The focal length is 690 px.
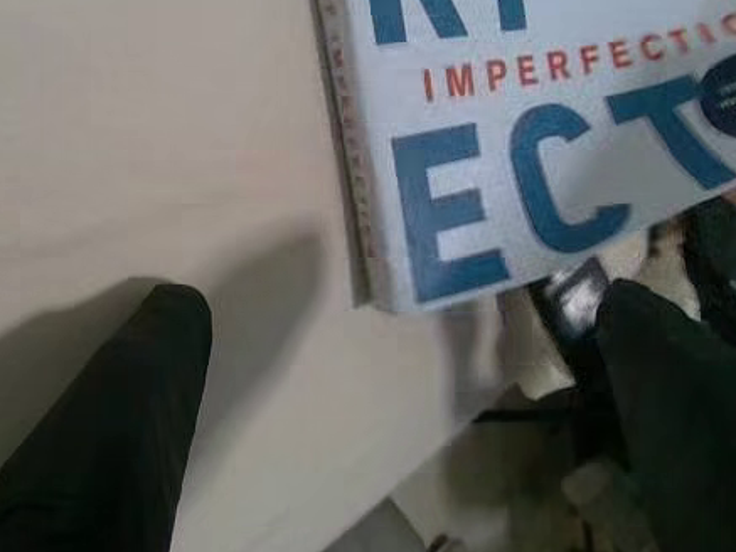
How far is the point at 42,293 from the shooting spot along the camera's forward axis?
91 millimetres

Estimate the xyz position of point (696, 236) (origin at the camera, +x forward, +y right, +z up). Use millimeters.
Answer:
(155, 72, 9)

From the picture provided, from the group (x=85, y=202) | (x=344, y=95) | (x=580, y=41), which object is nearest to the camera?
(x=85, y=202)

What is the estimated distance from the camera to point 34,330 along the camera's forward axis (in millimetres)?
91

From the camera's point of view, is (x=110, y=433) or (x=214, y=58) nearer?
(x=110, y=433)

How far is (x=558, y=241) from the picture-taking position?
0.485ft

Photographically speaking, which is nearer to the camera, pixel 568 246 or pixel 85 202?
pixel 85 202

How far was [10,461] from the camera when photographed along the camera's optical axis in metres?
0.07

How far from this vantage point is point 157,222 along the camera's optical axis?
10.1 centimetres

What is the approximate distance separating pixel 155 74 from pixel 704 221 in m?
0.12

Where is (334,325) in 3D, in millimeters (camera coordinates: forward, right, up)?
(138, -7, -10)

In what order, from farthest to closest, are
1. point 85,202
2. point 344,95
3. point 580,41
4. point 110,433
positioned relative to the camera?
point 580,41 > point 344,95 > point 85,202 > point 110,433

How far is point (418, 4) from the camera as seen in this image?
0.384ft

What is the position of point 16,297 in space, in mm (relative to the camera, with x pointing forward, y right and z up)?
(88, -45, -3)

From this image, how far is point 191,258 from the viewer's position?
10.8cm

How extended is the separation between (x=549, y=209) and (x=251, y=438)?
75 mm

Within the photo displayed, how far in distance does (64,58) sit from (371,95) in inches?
1.97

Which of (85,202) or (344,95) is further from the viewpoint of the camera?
(344,95)

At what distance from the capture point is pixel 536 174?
0.467ft

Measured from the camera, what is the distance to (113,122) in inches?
3.61

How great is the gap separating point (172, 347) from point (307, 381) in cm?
5.6

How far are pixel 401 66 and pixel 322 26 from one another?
0.050 feet

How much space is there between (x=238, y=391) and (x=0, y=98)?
64 millimetres
